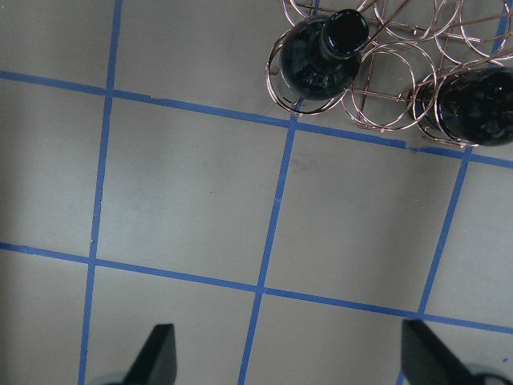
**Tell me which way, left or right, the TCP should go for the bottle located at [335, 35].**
Right, I think.

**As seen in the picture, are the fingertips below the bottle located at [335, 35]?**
Yes.

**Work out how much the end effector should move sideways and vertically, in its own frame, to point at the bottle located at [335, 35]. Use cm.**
You'd move 3.6 cm right and 14.9 cm up.

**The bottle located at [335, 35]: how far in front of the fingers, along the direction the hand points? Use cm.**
Still 8.4 cm.

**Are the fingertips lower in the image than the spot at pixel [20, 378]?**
No.

